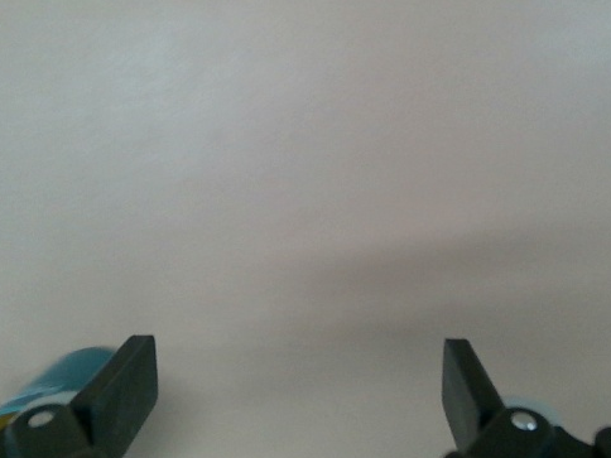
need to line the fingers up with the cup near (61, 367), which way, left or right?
left

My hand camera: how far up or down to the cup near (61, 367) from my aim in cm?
11.1 centimeters down

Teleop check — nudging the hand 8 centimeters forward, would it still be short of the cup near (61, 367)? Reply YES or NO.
YES

